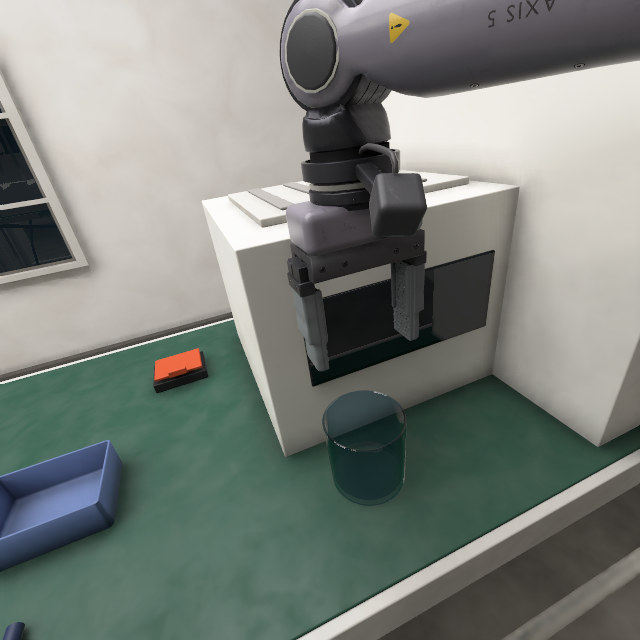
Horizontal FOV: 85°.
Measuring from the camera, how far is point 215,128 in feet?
6.880

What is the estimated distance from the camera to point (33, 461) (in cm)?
50.2

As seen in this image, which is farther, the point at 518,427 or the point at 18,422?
the point at 18,422

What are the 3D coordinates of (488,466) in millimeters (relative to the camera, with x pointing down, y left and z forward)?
(171, -197, 409)

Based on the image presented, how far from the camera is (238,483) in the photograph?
42.9 cm

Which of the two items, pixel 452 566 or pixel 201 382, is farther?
pixel 201 382

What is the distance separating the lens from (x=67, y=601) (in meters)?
0.337

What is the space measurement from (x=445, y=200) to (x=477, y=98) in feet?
0.509

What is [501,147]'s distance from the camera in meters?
0.420

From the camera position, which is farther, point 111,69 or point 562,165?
point 111,69

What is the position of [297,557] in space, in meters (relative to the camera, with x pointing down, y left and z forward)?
(0.236, 0.022, 0.347)

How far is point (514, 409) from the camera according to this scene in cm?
47.9

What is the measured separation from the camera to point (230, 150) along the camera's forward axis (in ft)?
7.134

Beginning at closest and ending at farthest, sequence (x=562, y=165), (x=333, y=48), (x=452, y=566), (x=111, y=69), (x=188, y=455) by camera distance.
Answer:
(x=333, y=48) < (x=452, y=566) < (x=562, y=165) < (x=188, y=455) < (x=111, y=69)

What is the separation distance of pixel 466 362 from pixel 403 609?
12.22 inches

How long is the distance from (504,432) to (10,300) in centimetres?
264.6

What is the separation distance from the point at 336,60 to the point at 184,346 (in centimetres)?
65.2

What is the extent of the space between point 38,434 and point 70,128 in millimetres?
1976

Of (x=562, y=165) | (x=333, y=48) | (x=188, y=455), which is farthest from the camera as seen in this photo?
(x=188, y=455)

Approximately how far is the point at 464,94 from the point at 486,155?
85 millimetres

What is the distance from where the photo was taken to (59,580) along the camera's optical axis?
1.165 feet

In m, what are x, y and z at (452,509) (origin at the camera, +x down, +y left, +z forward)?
(0.200, -0.140, 0.370)

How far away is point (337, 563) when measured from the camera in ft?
1.108
